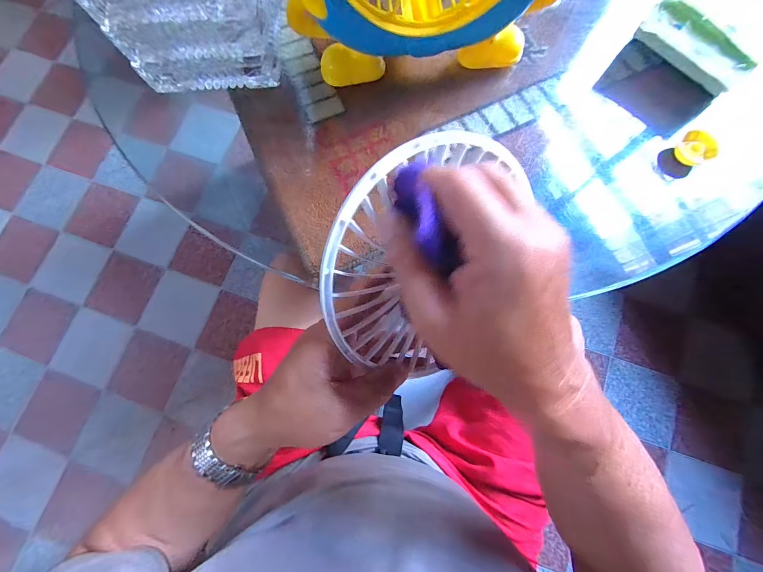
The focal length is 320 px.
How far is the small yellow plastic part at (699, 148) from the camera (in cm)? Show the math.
Edges: (673, 148), (719, 148)
Actual span ≈ 4.9 cm
Apparent span = 719 − 673 = 46 px
Distance = focal length × actual span / apparent span = 320 × 4.9 / 46 = 34.1 cm
